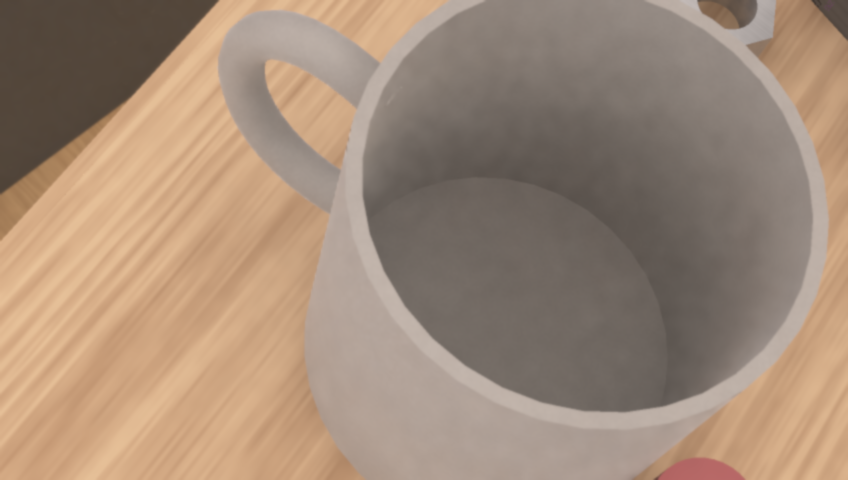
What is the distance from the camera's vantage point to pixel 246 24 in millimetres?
303

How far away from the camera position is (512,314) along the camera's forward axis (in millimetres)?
363

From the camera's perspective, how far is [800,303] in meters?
0.275

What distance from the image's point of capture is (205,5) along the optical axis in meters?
1.603

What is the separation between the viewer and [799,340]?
0.376 m

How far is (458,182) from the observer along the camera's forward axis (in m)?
0.374

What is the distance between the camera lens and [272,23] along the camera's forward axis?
0.298 meters

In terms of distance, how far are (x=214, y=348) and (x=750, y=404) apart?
0.129 m

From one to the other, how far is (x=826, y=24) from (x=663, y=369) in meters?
0.113

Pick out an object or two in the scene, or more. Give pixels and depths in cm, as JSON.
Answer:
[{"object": "mug", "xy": [540, 231], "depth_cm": 37.2}]

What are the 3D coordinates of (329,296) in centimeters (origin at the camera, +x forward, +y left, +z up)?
(30.4, 1.9, -1.1)

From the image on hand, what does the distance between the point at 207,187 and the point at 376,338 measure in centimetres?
10.5

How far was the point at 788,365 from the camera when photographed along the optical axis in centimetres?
37.4

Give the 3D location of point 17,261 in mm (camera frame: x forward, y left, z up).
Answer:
(354, 94, -5)

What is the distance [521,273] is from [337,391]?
0.213 ft

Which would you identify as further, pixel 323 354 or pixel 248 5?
pixel 248 5

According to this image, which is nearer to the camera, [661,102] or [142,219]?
[661,102]

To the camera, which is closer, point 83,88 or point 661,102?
point 661,102
